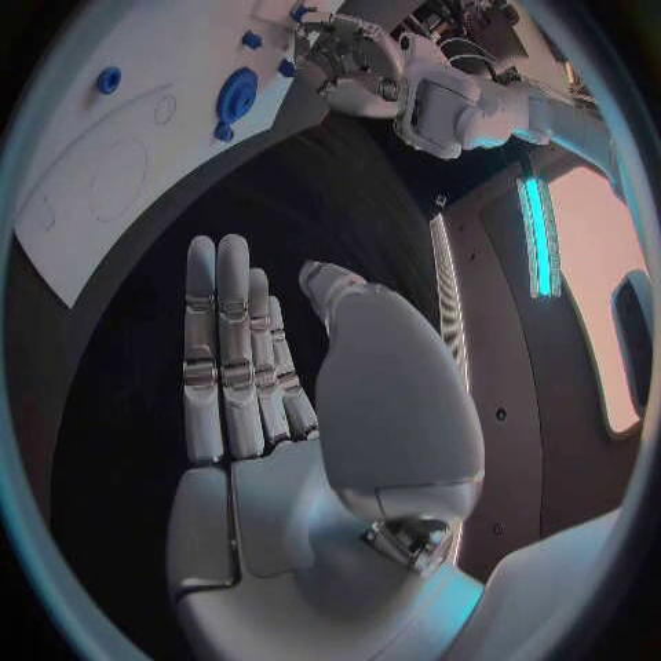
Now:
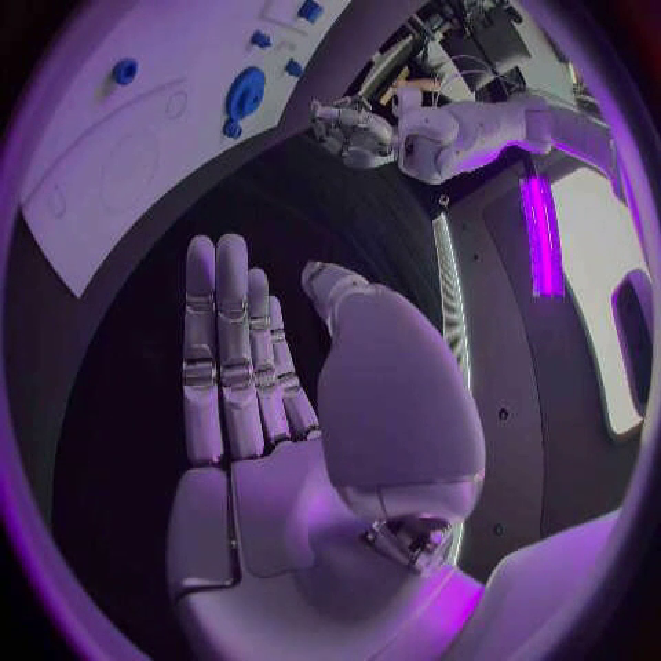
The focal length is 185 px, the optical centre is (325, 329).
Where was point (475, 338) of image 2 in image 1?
[473, 337]
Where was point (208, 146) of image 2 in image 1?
[199, 150]
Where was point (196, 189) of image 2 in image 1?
[188, 194]
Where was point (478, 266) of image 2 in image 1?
[475, 266]
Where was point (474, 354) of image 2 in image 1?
[472, 354]
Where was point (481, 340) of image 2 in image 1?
[478, 340]
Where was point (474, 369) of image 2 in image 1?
[472, 369]
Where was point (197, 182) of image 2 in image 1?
[189, 187]
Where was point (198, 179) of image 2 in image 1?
[190, 184]
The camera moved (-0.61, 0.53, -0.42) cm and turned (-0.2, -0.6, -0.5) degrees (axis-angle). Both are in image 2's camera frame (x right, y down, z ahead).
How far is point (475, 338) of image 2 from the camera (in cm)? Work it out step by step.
In image 1: (473, 337)
Lens distortion: too large to triangulate
Estimated depth ~ 118.5 cm
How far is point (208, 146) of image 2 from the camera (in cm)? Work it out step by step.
In image 1: (199, 150)
Lens distortion: too large to triangulate
Estimated depth ~ 17.0 cm
